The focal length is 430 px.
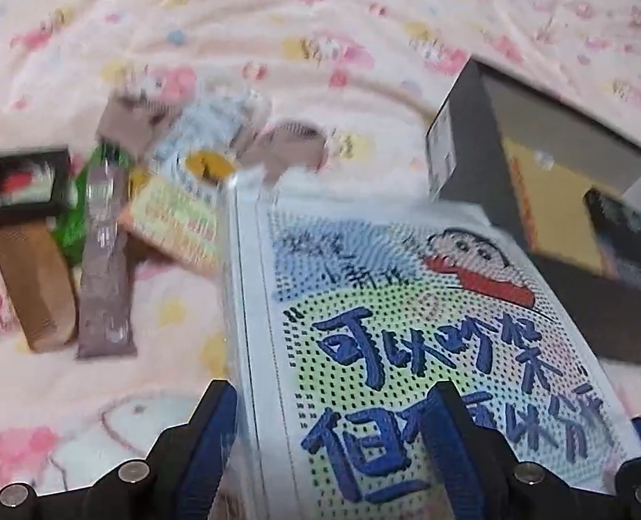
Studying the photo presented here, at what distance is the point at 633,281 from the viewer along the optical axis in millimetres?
360

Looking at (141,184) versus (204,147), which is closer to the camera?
(141,184)

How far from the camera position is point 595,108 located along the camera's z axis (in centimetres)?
54.8

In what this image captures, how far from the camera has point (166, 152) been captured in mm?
318

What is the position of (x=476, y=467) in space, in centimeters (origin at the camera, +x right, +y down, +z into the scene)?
(3.4, 4.5, 8.2)

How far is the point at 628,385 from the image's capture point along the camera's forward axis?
33.8 centimetres

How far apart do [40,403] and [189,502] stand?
215mm

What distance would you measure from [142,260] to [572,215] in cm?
41.4

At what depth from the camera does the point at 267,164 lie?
0.34m

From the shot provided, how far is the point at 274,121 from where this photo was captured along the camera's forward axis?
0.38 m

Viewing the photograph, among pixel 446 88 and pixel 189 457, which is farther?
pixel 446 88

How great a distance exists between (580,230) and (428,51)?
29.8 centimetres

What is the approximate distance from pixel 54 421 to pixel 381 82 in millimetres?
438

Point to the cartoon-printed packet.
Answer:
[402,384]

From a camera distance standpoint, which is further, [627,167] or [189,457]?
[627,167]

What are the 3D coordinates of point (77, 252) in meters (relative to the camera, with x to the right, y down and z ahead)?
(-0.171, -0.007, 0.269)

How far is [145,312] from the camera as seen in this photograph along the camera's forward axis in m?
0.26

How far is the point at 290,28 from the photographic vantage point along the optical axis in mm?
456
